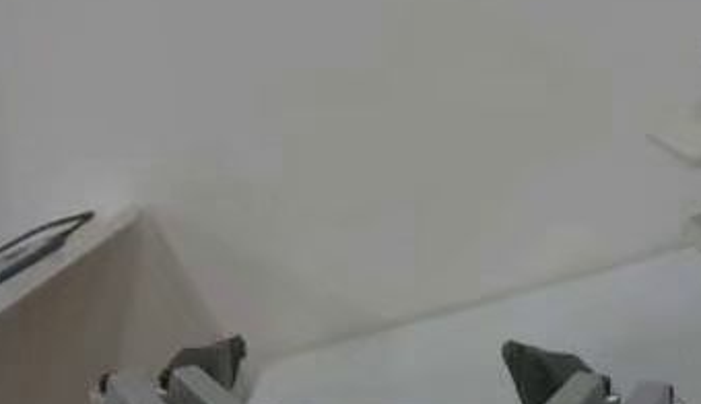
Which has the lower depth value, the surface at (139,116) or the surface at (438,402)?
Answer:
The surface at (438,402)
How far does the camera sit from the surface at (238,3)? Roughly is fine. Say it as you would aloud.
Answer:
Sixty-six centimetres
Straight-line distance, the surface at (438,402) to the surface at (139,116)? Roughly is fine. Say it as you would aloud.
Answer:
Forty-one centimetres
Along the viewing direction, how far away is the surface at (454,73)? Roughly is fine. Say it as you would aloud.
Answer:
Sixty-five centimetres
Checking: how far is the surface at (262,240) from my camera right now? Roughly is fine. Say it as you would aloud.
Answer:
Seventy-one centimetres
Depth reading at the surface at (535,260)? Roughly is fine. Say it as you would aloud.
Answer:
Sixty-eight centimetres
